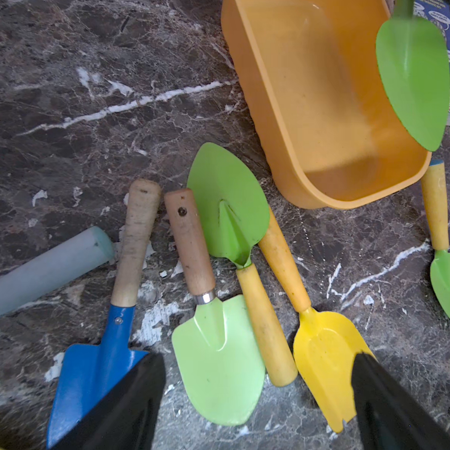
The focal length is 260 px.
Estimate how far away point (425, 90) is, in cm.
20.8
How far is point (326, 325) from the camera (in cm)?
25.5
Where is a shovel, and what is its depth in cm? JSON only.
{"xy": [213, 341], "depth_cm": 22.0}
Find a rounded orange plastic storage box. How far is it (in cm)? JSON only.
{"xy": [343, 153], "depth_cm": 29.2}
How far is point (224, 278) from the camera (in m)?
0.235
